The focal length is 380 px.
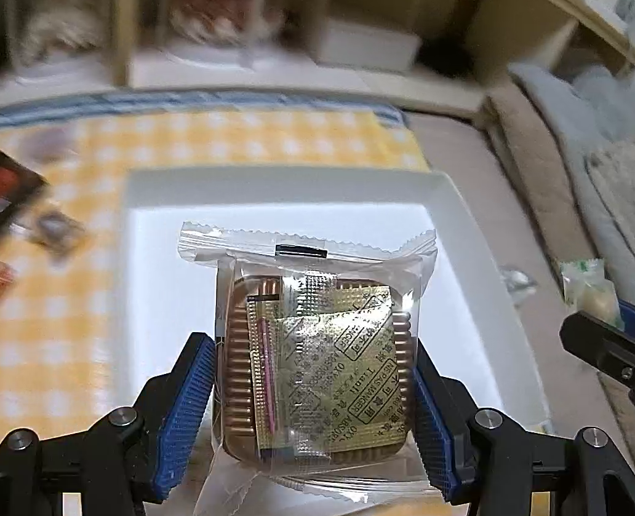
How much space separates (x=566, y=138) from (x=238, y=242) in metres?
0.519

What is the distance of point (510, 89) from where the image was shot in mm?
518

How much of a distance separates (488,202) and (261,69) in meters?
0.359

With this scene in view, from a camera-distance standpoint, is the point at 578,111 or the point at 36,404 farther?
the point at 578,111

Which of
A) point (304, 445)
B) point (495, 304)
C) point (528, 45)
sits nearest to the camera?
point (304, 445)

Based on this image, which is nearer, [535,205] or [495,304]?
[495,304]

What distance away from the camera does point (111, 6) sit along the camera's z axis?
0.353 metres

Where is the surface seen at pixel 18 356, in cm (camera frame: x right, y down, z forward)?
(-21.4, 7.4, 21.0)

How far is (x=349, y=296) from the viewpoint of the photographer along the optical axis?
102 millimetres

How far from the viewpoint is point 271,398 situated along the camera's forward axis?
0.306ft

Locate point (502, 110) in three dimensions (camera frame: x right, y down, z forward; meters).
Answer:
(0.284, -0.221, 0.507)

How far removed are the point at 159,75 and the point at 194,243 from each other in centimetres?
40.2

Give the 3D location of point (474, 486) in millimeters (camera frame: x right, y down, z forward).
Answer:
(32, 46, 63)

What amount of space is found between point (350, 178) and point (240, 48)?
265mm

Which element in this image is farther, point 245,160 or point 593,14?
point 593,14

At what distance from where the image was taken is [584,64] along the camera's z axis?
58.5 cm

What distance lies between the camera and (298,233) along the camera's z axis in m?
0.339

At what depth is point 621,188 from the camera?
0.400m

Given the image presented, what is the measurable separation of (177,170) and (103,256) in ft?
0.300

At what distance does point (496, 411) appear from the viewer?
0.077 metres

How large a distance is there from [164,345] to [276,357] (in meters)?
0.190

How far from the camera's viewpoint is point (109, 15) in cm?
36.1

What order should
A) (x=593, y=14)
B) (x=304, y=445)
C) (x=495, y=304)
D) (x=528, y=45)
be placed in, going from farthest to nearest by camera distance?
1. (x=528, y=45)
2. (x=593, y=14)
3. (x=495, y=304)
4. (x=304, y=445)
